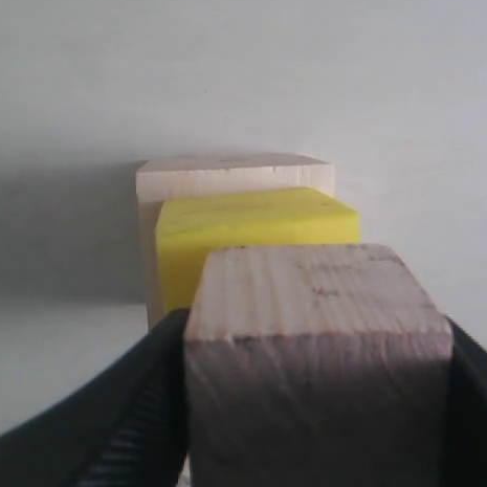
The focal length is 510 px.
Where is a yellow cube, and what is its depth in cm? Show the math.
Location: (199, 225)
Edge pixels: (158, 258), (357, 214)
Span in pixels = √((357 − 158)² + (258 − 214)²) = 204 px
Actual span ≈ 6.0 cm
Depth = focal length × actual span ÷ span in pixels = 510 × 6.0 ÷ 204 = 15.0 cm
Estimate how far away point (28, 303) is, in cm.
27.3
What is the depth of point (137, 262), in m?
0.282
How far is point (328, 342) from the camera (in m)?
0.090
